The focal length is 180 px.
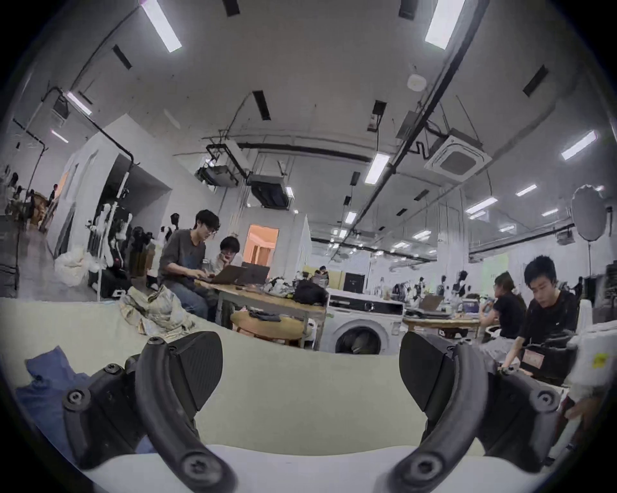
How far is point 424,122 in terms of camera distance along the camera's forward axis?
7.095 feet

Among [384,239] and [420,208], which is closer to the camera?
[420,208]

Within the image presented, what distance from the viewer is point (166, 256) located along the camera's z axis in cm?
121.5

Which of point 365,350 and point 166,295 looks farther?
point 365,350

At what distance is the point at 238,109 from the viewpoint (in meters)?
4.128

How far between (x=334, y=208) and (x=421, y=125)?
6467mm

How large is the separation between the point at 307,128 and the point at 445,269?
21.003 ft

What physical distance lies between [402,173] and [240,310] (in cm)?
667.1

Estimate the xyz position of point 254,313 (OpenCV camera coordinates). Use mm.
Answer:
(-563, 688, 1778)

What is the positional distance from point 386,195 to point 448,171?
196.72 inches

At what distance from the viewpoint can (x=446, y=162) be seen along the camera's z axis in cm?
248.1

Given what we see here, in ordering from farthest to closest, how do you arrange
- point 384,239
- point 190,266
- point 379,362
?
1. point 384,239
2. point 190,266
3. point 379,362

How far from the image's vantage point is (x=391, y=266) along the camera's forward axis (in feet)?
25.723

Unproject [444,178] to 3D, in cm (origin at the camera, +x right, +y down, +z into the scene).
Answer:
(494.9, -248.7, 516.6)

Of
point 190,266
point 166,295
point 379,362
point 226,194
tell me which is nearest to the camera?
point 166,295

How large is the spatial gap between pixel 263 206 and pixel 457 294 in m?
6.432

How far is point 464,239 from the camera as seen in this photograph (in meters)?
5.023

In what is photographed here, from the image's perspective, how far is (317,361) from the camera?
0.705m

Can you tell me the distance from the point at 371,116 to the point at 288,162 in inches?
141.59

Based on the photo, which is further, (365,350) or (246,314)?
(246,314)

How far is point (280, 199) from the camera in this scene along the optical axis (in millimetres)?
5754

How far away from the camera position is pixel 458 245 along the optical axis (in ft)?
16.622

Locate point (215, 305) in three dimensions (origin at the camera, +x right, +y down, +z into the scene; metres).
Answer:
(-0.813, 0.507, 1.409)
